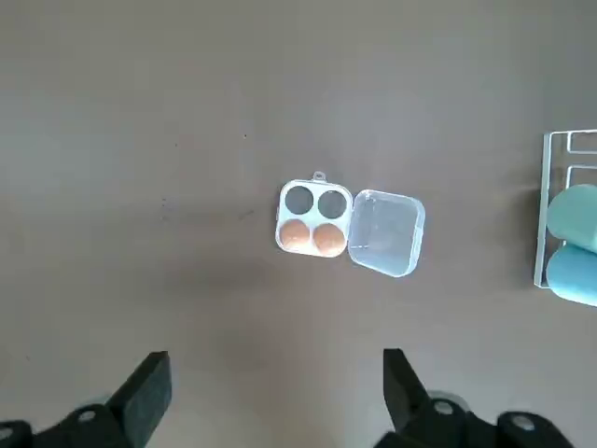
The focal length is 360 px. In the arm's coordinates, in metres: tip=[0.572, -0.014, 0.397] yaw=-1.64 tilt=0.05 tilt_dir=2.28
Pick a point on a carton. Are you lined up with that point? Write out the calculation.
Carton: pixel (314, 217)
Spot straight below the gripper: (303, 226)
Gap right in the picture ≈ 0.016 m
Gap up in the picture ≈ 0.012 m
Picture right, in the arm's axes = (cos(yaw), sin(yaw)) = (cos(-1.64), sin(-1.64)) = (-0.069, -0.998)
Picture up, in the arm's axes = (-sin(yaw), cos(yaw)) = (0.998, -0.069)
Move = gap right * picture right + gap up * picture up = 0.016 * (-0.069, -0.998) + 0.012 * (0.998, -0.069) = (0.011, -0.017) m
Target = tip + move = (0.572, -0.014) + (0.011, -0.017) = (0.583, -0.031) m
Distance to move = sqrt(0.011^2 + (-0.017)^2) = 0.02025 m
Lined up (within 0.02 m)? 0.02025 >= 0.02, so no
